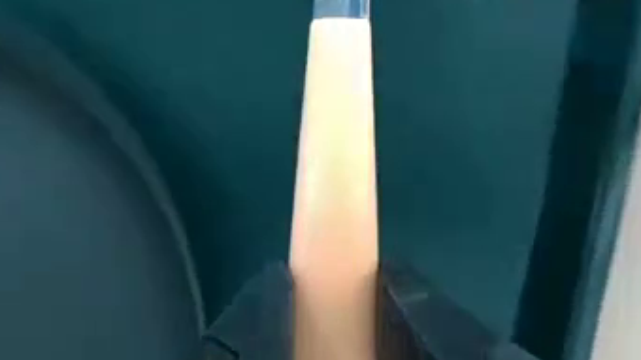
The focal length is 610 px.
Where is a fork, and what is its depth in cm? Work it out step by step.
Location: (332, 212)
Opposite edges: (295, 192), (376, 192)
Span in pixels = 376 − 295 = 81 px
True span ≈ 1.4 cm
Distance = focal length × true span ÷ span in pixels = 610 × 1.4 ÷ 81 = 10.5 cm
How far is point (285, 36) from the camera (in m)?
0.22
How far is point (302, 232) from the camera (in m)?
0.10
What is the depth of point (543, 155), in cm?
20.3
